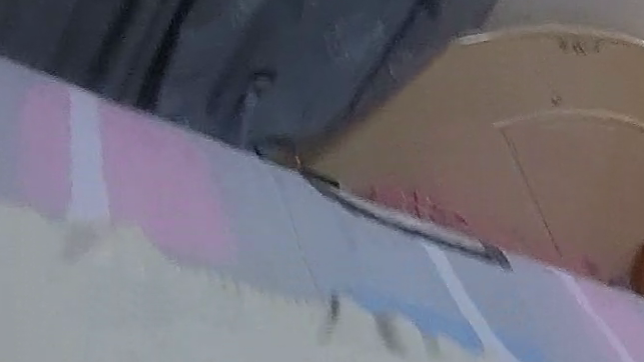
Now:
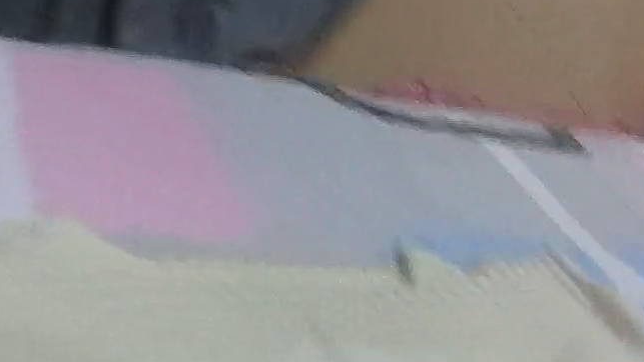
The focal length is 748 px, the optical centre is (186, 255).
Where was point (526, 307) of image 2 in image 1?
[413, 351]
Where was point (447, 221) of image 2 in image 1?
[376, 289]
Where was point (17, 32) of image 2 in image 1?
[71, 73]
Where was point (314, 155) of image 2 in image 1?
[294, 226]
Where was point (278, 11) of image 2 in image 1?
[300, 105]
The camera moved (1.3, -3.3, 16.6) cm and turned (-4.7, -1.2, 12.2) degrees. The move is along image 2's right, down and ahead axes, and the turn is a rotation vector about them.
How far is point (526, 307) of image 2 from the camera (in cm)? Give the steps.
In image 1: (413, 351)
Lens distortion: too large to triangulate
Depth ≈ 31.5 cm
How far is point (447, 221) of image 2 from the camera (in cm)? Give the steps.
In image 1: (376, 289)
Lens distortion: too large to triangulate
Depth ≈ 37.7 cm
